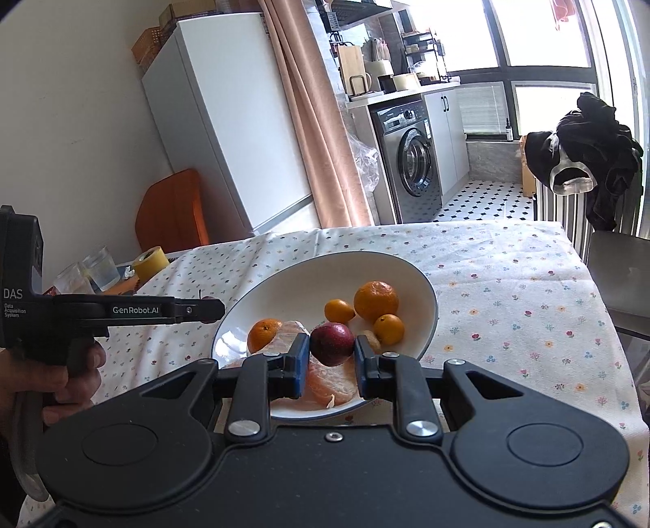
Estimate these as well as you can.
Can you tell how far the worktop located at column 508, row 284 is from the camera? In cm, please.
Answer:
Approximately 26.8 centimeters.
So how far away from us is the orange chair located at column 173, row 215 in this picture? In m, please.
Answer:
Approximately 1.141 meters.
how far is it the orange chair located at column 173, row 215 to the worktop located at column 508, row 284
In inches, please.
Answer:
Approximately 49.0 inches.
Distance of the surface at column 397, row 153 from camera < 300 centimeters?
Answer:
Yes.
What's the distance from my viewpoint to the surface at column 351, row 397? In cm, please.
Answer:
Approximately 20.6 centimeters.
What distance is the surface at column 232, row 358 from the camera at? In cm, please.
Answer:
Approximately 25.8 centimeters.
